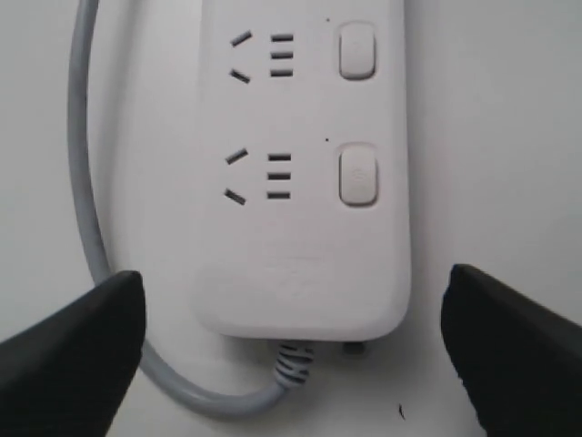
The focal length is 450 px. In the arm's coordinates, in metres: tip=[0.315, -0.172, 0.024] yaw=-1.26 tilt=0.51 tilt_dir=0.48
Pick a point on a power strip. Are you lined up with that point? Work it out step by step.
Power strip: at (305, 274)
Going straight down, the gripper lands at: (298, 312)
Offset right in the image ≈ 0.001 m
Offset up in the image ≈ 0.011 m
Image right, in the arm's axes = (cos(yaw), sin(yaw)) = (cos(-1.26), sin(-1.26)) = (0.306, -0.952)
Image up, in the arm's axes = (-sin(yaw), cos(yaw)) = (0.952, 0.306)
Move = offset right × image right + offset up × image up = 0.001 × (0.306, -0.952) + 0.011 × (0.952, 0.306) = (0.011, 0.002) m
Target = tip + move = (0.315, -0.172) + (0.011, 0.002) = (0.326, -0.170) m
Length of the move = √(0.011² + 0.002²) = 0.011 m
Lined up (within 0.02 m)? 0.011 < 0.02, so yes
